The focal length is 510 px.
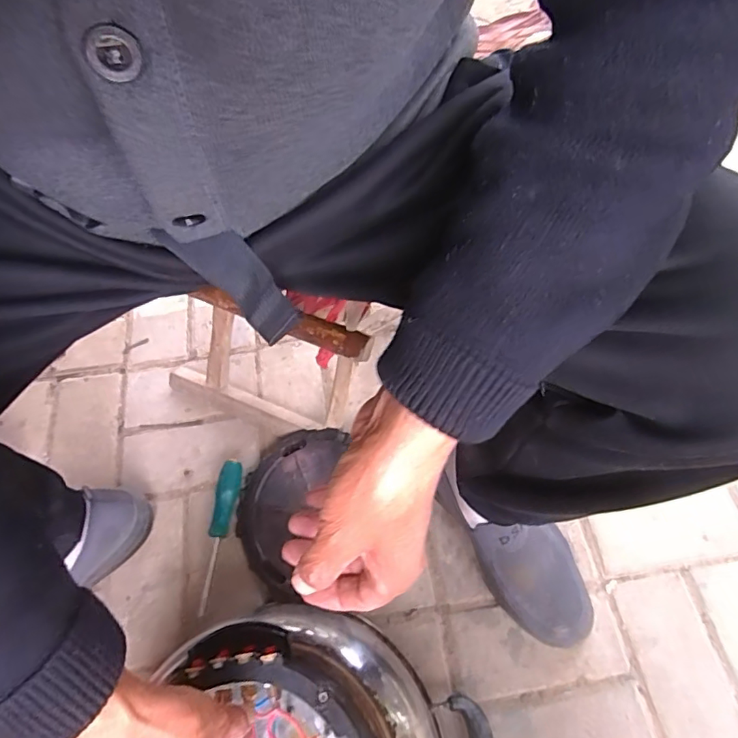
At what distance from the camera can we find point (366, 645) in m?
0.50

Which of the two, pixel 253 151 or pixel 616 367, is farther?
pixel 616 367

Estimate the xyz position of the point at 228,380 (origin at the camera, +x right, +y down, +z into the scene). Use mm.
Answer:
(-205, 16, 743)

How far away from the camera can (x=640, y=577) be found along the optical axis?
2.020ft

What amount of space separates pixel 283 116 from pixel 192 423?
2.027ft

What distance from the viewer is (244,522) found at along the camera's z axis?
648 millimetres

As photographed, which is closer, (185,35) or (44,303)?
(185,35)

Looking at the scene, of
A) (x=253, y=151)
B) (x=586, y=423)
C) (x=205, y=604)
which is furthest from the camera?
(x=205, y=604)

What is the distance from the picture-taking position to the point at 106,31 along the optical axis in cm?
15.1

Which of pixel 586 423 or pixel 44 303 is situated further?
pixel 44 303

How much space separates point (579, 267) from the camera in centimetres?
21.7

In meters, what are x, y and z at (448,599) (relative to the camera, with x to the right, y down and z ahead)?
(0.096, 0.278, 0.611)

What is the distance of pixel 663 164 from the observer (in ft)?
0.65

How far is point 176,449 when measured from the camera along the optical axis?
2.328 ft

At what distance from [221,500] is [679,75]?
61.2 centimetres

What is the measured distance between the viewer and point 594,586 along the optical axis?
614 millimetres

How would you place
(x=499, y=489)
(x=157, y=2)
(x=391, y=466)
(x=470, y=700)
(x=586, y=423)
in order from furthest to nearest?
(x=470, y=700) → (x=499, y=489) → (x=586, y=423) → (x=391, y=466) → (x=157, y=2)

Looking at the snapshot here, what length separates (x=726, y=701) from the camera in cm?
55.3

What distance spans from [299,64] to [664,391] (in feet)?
0.71

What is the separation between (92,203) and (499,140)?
0.20m

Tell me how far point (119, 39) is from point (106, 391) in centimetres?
70.1

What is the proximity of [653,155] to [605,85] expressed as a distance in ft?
0.11

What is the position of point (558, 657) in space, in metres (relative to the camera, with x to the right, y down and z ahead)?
(0.214, 0.327, 0.574)
